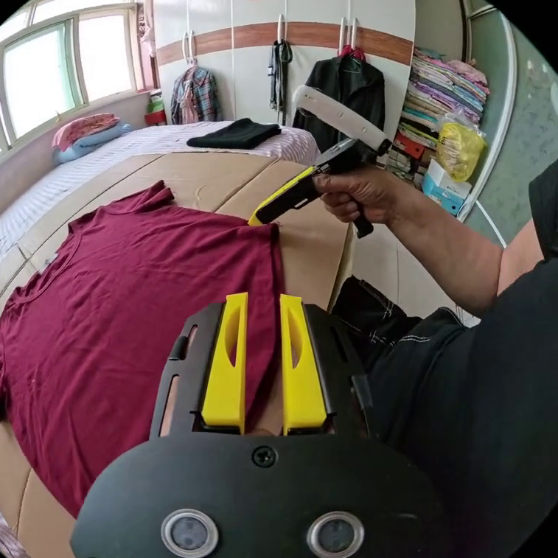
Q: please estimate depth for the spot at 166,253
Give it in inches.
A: approximately 12.2 inches
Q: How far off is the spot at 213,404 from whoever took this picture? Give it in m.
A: approximately 0.061 meters
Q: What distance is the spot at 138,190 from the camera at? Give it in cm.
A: approximately 49.0 centimeters
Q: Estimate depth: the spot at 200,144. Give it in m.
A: approximately 0.758 meters
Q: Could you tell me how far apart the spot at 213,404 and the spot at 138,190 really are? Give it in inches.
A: approximately 25.6 inches
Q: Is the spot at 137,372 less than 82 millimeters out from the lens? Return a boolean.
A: false
